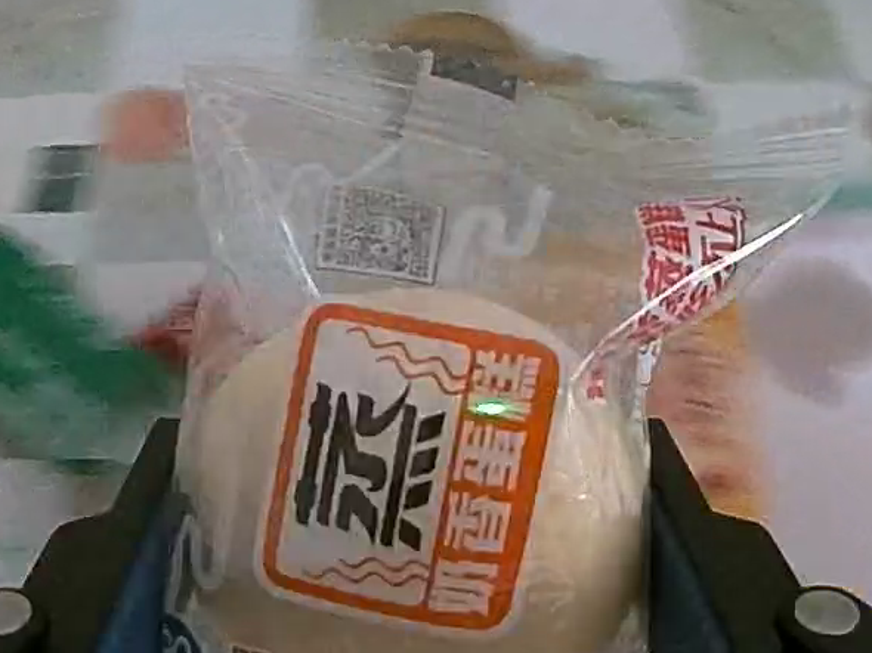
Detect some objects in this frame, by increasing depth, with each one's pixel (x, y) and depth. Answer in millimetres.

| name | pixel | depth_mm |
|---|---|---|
| orange snack packet | [701, 386] | 204 |
| red snack packet | [169, 337] | 243 |

